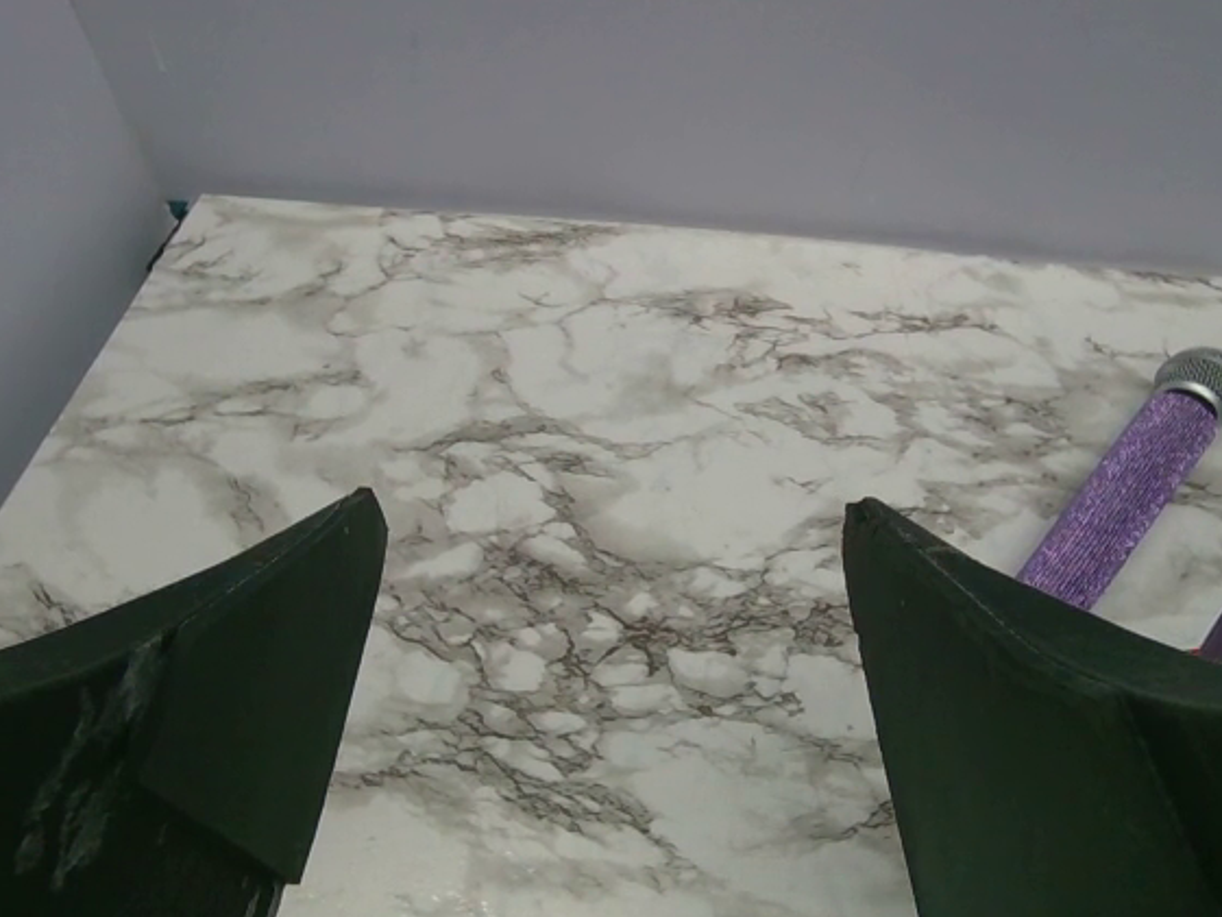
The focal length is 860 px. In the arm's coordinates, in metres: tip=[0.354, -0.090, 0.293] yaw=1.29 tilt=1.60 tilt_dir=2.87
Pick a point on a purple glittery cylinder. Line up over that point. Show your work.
Purple glittery cylinder: at (1155, 451)
Going straight down, the gripper lands at: (586, 895)
Offset right in the image ≈ 0.308 m
Offset up in the image ≈ 0.215 m
Image right, in the arm's axes = (cos(yaw), sin(yaw)) = (cos(1.29), sin(1.29)) = (0.277, 0.961)
Image up, in the arm's axes = (-sin(yaw), cos(yaw)) = (-0.961, 0.277)
Move = offset right × image right + offset up × image up = 0.308 × (0.277, 0.961) + 0.215 × (-0.961, 0.277) = (-0.121, 0.356) m
Target = tip + move = (0.354, -0.090) + (-0.121, 0.356) = (0.233, 0.266) m
Distance to move = √((-0.121)² + 0.356²) = 0.376 m
Lined up before moving (within 0.02 m)? 0.376 ≥ 0.02, so no
